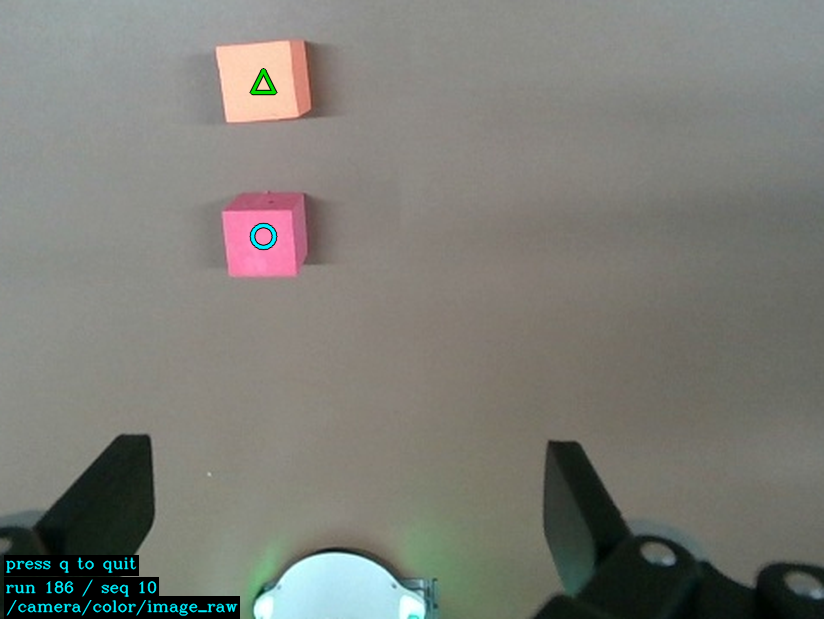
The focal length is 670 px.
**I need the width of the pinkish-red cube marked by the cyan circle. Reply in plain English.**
Side to side, the width of the pinkish-red cube marked by the cyan circle is about 76 millimetres.

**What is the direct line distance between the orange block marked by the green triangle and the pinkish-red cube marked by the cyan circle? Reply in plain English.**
Between the orange block marked by the green triangle and the pinkish-red cube marked by the cyan circle, the distance is 128 millimetres.

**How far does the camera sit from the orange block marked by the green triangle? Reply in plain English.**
From the viewpoint of this photo, the orange block marked by the green triangle is 519 millimetres away.

